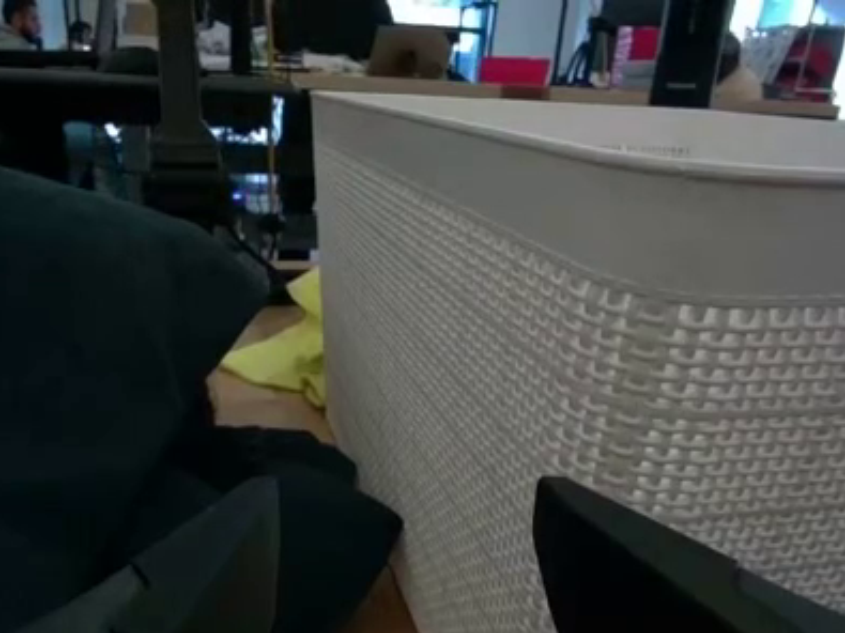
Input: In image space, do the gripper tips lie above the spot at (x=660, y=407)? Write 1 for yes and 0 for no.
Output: 0
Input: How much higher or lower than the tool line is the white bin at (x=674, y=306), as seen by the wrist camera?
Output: 2.4 cm up
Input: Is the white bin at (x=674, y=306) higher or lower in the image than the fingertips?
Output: higher
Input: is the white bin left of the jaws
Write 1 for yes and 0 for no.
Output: 0
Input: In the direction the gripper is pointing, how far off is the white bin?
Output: 3.4 cm
